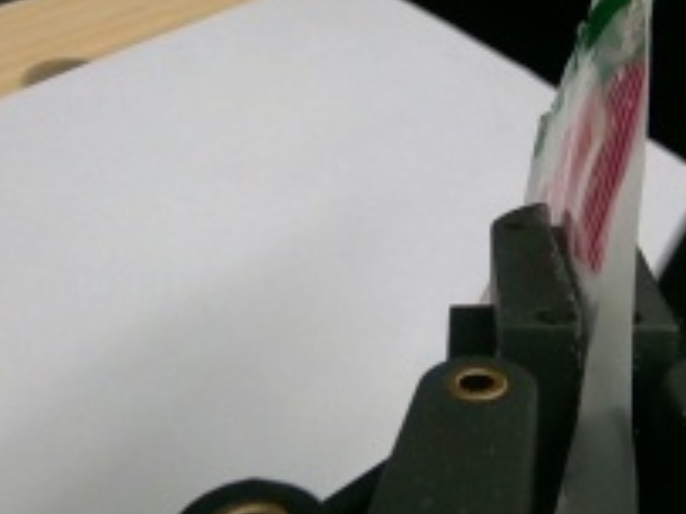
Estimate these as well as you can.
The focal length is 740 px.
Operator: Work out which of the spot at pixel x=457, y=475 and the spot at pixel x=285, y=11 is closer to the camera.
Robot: the spot at pixel x=457, y=475
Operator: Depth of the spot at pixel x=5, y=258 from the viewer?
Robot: ~35.4 cm
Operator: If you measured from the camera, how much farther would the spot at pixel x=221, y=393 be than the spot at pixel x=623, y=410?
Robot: ~25.6 cm
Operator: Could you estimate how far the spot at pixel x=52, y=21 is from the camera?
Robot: ~51.4 cm
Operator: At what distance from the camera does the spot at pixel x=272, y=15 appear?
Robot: ~52.9 cm
